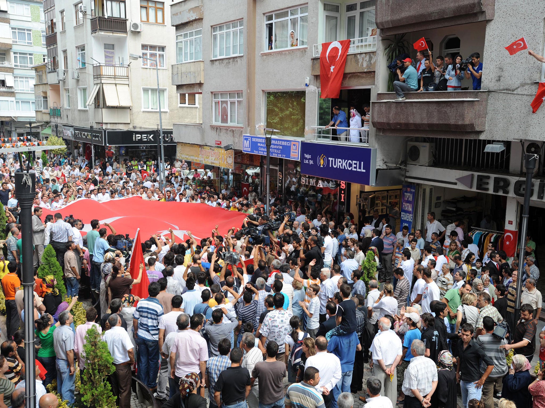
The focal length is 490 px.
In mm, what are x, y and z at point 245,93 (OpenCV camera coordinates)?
(-1197, -4935, 21906)

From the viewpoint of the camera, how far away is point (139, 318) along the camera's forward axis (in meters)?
8.23

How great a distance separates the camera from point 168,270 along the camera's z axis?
9.59 metres

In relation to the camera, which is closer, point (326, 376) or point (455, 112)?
point (326, 376)

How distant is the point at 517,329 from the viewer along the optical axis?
8.49 metres

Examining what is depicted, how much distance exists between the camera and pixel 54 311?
9.37 meters

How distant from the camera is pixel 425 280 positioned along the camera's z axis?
31.7 ft

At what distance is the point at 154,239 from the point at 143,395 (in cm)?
539

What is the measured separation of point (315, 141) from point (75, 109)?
32.9 metres

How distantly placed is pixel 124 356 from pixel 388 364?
4062mm

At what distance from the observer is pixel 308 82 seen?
18469 millimetres

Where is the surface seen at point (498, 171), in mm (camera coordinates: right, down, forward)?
(6330, -913, 13711)

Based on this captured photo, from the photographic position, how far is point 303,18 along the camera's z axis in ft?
60.9

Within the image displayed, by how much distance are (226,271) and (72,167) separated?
29371 mm

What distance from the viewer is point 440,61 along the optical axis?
1384 cm

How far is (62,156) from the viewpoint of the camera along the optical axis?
44250 mm

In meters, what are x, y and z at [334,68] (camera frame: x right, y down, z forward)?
(2.14, -4.68, 16.89)

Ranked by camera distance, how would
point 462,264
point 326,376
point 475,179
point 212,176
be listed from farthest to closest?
point 212,176, point 475,179, point 462,264, point 326,376

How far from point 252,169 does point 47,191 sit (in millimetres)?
9252

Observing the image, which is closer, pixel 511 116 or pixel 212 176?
pixel 511 116

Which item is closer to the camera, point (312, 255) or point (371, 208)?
point (312, 255)

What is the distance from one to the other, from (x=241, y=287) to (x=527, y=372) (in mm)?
5160

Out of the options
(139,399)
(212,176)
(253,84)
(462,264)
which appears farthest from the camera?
(212,176)
